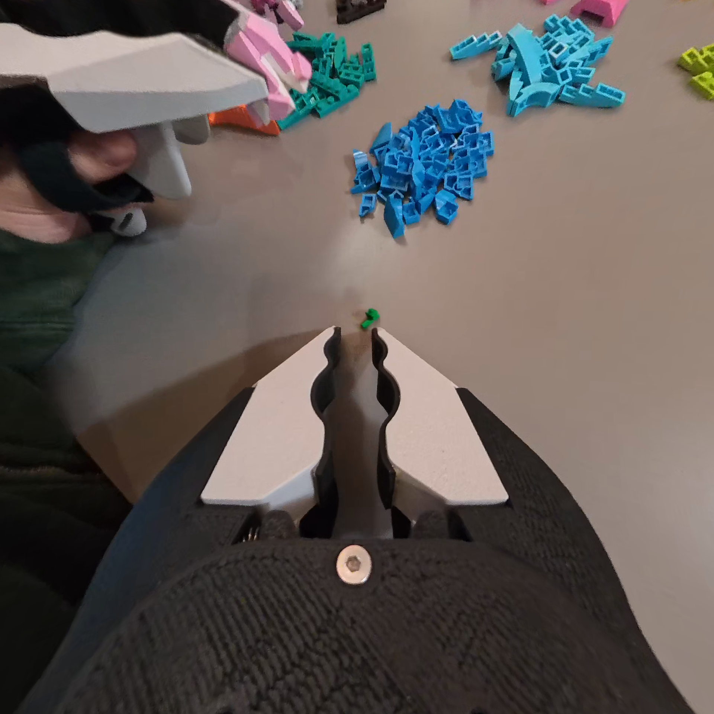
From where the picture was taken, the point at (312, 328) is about 16.3 cm away.
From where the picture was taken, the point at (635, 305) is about 14.0 cm away.
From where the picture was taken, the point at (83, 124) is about 10.1 cm away.
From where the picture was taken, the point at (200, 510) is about 6.2 cm away.
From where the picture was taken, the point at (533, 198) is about 16.5 cm away.
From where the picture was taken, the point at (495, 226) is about 16.4 cm away.
